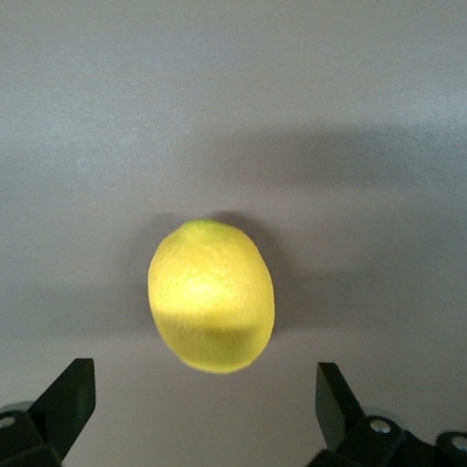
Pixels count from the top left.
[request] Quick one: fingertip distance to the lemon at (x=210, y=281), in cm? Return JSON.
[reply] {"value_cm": 4.3}
